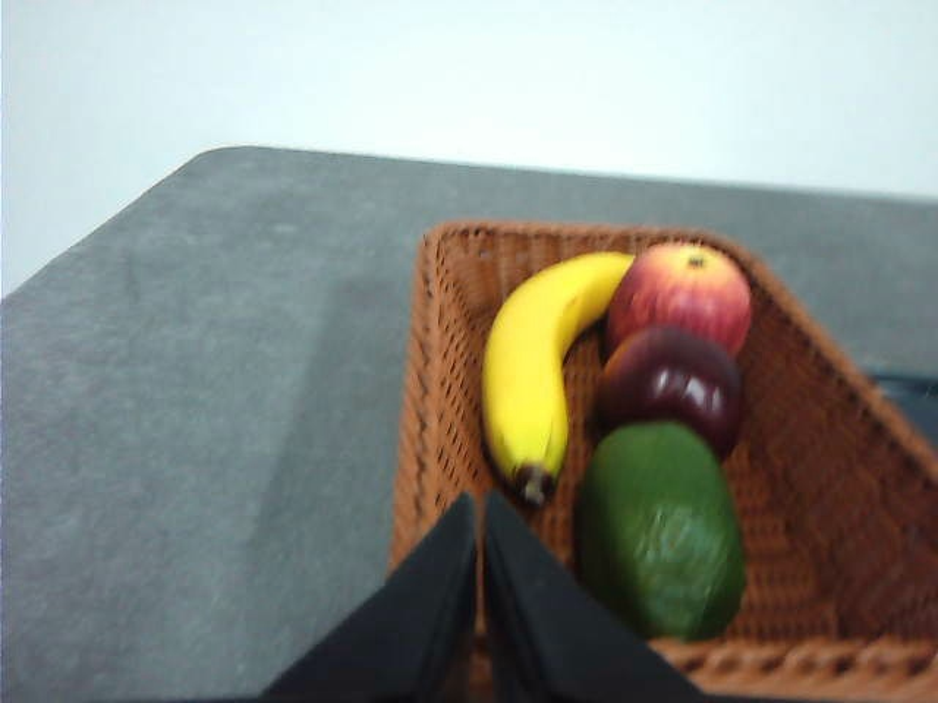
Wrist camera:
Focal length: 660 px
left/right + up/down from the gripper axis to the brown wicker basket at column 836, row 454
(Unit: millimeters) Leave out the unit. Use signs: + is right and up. (143, -63)
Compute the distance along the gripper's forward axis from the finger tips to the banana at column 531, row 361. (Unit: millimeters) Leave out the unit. 171
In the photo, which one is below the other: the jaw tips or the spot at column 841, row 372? the jaw tips
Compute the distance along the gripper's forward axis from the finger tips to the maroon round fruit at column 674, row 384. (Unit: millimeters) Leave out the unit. 145
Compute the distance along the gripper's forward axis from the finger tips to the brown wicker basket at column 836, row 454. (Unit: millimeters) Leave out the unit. 134
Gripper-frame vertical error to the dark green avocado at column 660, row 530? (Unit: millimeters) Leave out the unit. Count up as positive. -56
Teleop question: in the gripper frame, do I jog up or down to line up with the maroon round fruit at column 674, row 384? down
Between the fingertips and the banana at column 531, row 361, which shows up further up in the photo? the banana at column 531, row 361
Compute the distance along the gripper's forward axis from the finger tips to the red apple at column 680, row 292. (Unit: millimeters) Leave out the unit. 203
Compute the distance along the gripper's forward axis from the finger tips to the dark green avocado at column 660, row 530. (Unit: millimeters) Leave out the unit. 72
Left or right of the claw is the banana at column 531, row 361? right
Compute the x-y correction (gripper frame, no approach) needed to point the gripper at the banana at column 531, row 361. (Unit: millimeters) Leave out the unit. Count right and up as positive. (22, -36)
